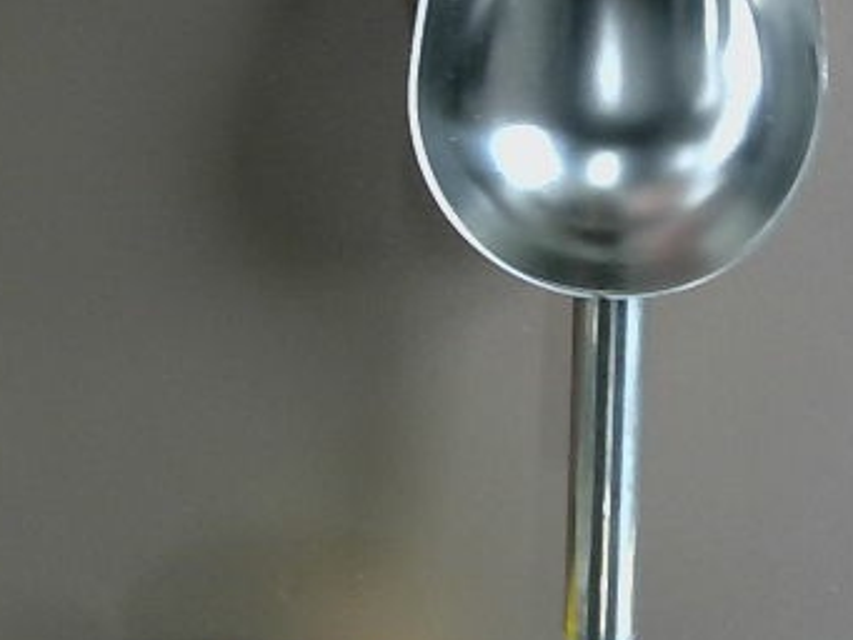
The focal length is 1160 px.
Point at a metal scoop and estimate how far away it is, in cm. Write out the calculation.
Location: (621, 48)
Edges: (415, 129), (790, 187)
Size in the image = sqrt((790 - 415)^2 + (187 - 129)^2) = 379 px
Real size ≈ 9.2 cm
Depth = focal length * real size / size in the image = 1160 * 9.2 / 379 = 28.2 cm
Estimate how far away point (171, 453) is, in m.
0.324
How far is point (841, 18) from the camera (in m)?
0.315
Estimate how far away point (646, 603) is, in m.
0.361
